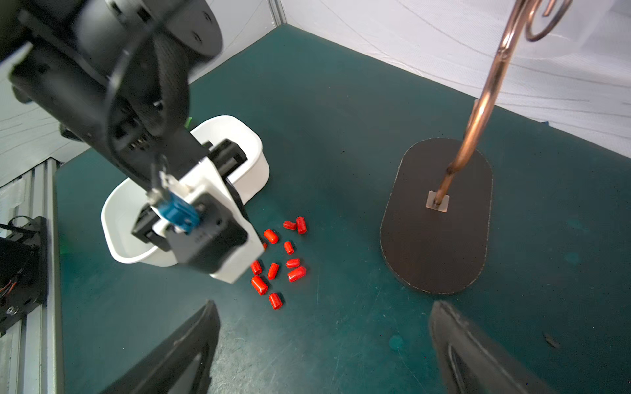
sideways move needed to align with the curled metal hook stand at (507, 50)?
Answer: 5.1 in right.
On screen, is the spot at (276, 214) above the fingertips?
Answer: Yes.
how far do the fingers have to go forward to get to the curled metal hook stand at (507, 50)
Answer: Approx. 4.7 in.
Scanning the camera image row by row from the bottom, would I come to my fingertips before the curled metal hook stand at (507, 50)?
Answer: Yes.
